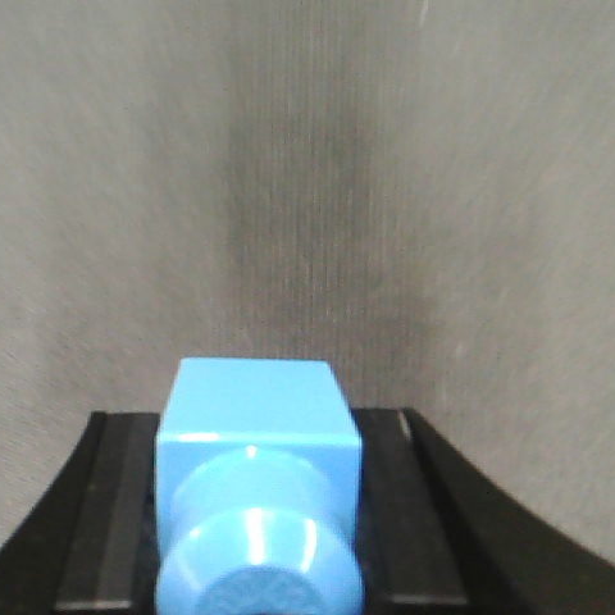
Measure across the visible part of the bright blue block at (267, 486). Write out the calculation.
True size ~ 2.8 cm
Edge pixels: (156, 486), (358, 486)
Size in pixels = 358 - 156 = 202 px
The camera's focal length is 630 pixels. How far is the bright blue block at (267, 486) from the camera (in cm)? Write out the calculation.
Depth = focal length * true size / size in pixels = 630 * 2.8 / 202 = 8.7 cm
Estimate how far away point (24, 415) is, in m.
0.217
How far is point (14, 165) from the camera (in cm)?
22.3
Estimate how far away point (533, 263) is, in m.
0.217
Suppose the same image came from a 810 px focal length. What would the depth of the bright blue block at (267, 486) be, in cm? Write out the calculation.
Depth = focal length * true size / size in pixels = 810 * 2.8 / 202 = 11.2 cm
